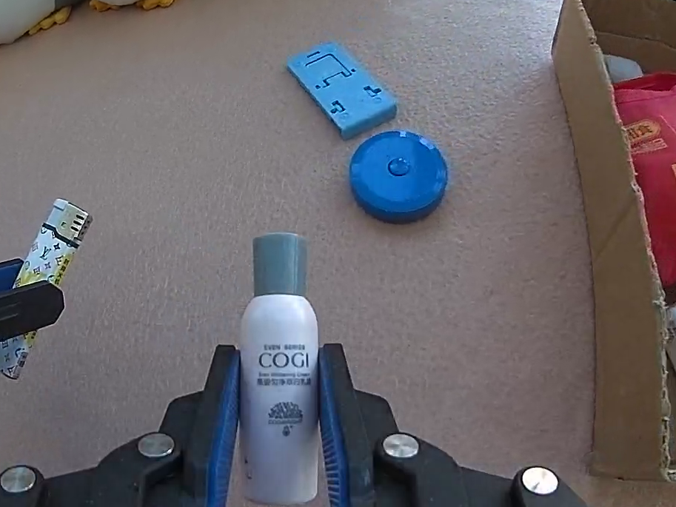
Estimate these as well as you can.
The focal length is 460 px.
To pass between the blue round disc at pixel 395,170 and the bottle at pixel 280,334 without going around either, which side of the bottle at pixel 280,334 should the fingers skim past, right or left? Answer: Right.
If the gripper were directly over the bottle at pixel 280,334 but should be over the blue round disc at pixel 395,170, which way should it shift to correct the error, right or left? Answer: Right.
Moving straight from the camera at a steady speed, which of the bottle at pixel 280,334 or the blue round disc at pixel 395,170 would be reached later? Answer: The blue round disc.
